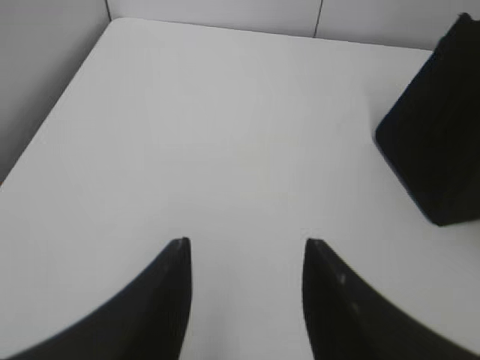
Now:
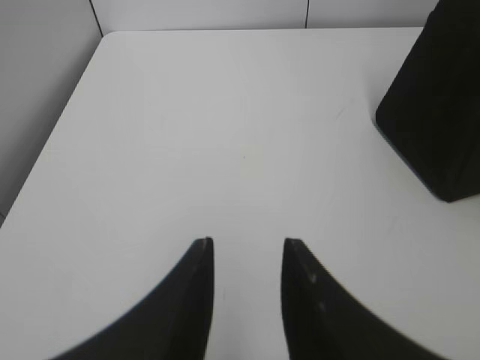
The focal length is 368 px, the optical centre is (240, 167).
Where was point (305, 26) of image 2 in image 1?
[314, 35]
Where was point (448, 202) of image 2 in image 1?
[440, 225]
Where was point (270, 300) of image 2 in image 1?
[254, 305]
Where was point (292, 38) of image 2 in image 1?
[300, 46]
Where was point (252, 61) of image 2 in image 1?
[259, 64]
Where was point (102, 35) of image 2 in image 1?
[110, 19]
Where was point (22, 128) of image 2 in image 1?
[19, 104]
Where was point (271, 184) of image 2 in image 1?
[266, 188]
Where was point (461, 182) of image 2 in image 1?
[454, 208]
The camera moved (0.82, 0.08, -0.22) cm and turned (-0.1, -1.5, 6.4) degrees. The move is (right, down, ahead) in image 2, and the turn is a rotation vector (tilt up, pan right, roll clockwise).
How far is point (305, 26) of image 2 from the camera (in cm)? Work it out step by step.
Same point in image 1: (314, 35)
Lens distortion: small
With the camera's turn undone = (314, 35) rotated by (0.1, 1.5, -6.4) degrees = (309, 26)
Parallax in x = 309 - 305 = 4 px, too small to triangulate
Depth by eye ≈ 69.7 cm
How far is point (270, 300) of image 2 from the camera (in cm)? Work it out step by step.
Same point in image 1: (254, 305)
Lens distortion: small
With the camera's turn undone = (254, 305) rotated by (0.1, 1.5, -6.4) degrees = (279, 302)
Parallax in x = 279 - 270 = 9 px, too small to triangulate
Depth by eye ≈ 34.9 cm
